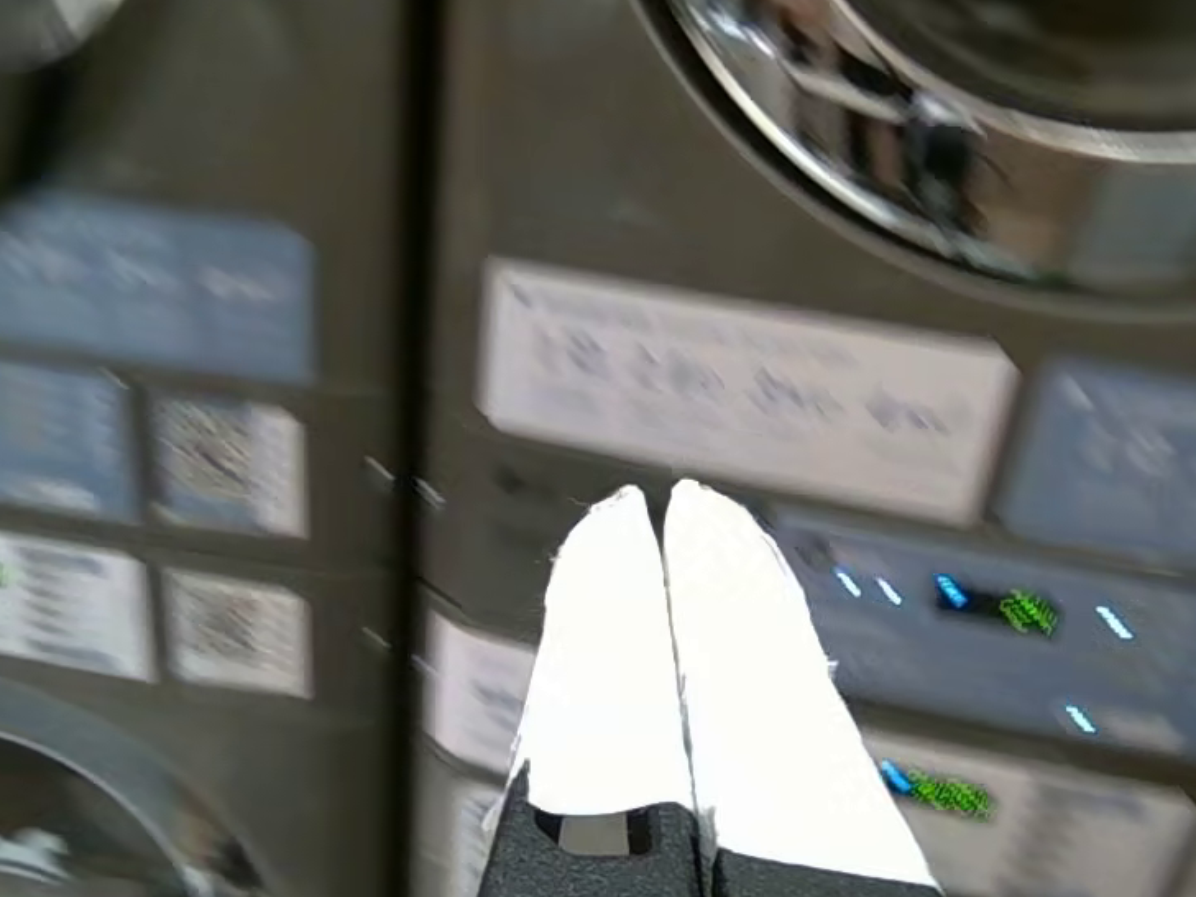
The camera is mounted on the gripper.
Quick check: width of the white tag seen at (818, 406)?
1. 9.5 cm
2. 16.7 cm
1
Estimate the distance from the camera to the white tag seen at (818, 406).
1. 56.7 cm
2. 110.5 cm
1
